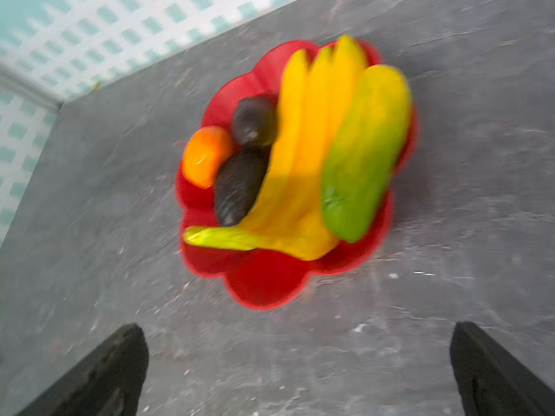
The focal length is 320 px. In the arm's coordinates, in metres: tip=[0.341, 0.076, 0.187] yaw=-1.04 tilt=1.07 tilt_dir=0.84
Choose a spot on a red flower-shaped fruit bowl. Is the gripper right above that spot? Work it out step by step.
Red flower-shaped fruit bowl: at (267, 277)
Spot straight below the gripper: (411, 353)
Offset right in the image ~ -0.099 m
Offset up in the image ~ 0.052 m
Image right, in the arm's axes = (cos(yaw), sin(yaw)) = (cos(-1.04), sin(-1.04)) = (0.506, -0.862)
Image up, in the arm's axes = (-sin(yaw), cos(yaw)) = (0.862, 0.506)
Move = offset right * image right + offset up * image up = -0.099 * (0.506, -0.862) + 0.052 * (0.862, 0.506) = (-0.005, 0.112) m
Goal = tip + move = (0.341, 0.076) + (-0.005, 0.112) = (0.336, 0.188) m
Distance to move = sqrt((-0.005)**2 + 0.112**2) = 0.112 m
Lined up (within 0.02 m)? 0.112 >= 0.02, so no
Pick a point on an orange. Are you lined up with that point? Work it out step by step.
Orange: at (210, 148)
Spot straight below the gripper: (411, 353)
Offset right in the image ~ -0.157 m
Offset up in the image ~ 0.175 m
Image right, in the arm's axes = (cos(yaw), sin(yaw)) = (cos(-1.04), sin(-1.04)) = (0.506, -0.862)
Image up, in the arm's axes = (-sin(yaw), cos(yaw)) = (0.862, 0.506)
Move = offset right * image right + offset up * image up = -0.157 * (0.506, -0.862) + 0.175 * (0.862, 0.506) = (0.071, 0.224) m
Goal = tip + move = (0.341, 0.076) + (0.071, 0.224) = (0.412, 0.300) m
Distance to move = sqrt(0.071**2 + 0.224**2) = 0.235 m
Lined up (within 0.02 m)? 0.235 >= 0.02, so no
